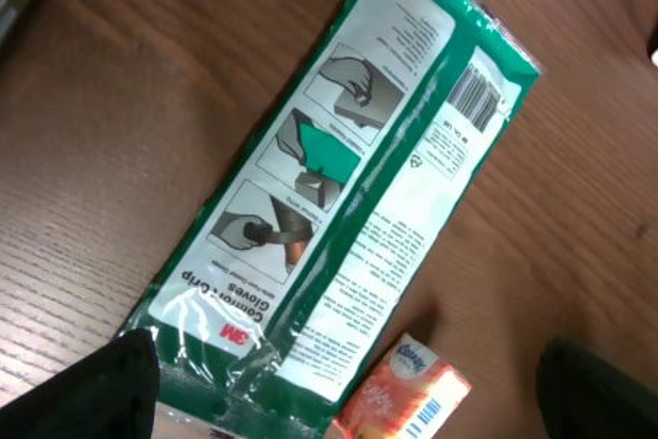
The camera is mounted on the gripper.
[request] How much more forward travel do the fingers need to be level with the packet at x=267, y=303? Measure in millimetres. Tell me briefly.
[reply] It's 140 mm.
[request] How far must the fingertips go to be at the white barcode label at x=474, y=98? Measure in millimetres. Tell me briefly.
[reply] 246 mm away.
[request] Which way to the packet at x=267, y=303 from the tool tip, left or right? Tell me briefly.
[reply] My answer: left.
